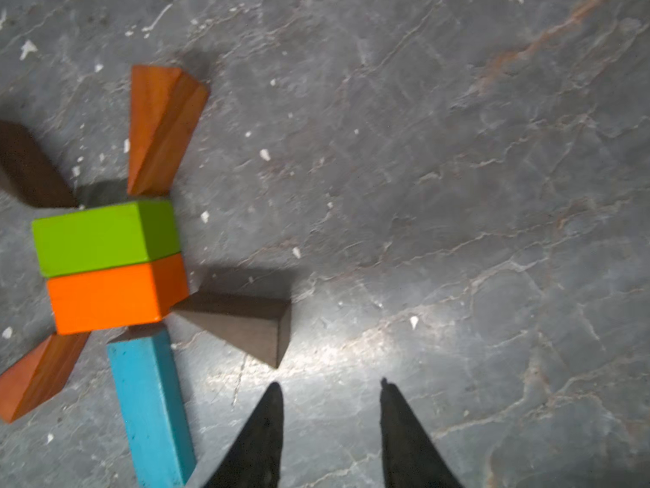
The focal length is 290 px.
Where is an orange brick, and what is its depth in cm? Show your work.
Pixel: (124, 296)
Edges: (114, 268), (125, 325)
Apparent size = √((125 − 114)² + (325 − 268)²) = 58 px
True size ≈ 2.9 cm
Distance from the camera = focal length × true size ÷ apparent size = 290 × 2.9 ÷ 58 = 14.5 cm
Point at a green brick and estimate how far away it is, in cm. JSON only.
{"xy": [118, 235], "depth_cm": 14.7}
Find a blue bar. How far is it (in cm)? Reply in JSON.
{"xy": [143, 371], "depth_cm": 16.9}
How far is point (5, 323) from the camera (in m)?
0.189
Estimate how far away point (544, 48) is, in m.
0.151
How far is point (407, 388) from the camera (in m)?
0.173
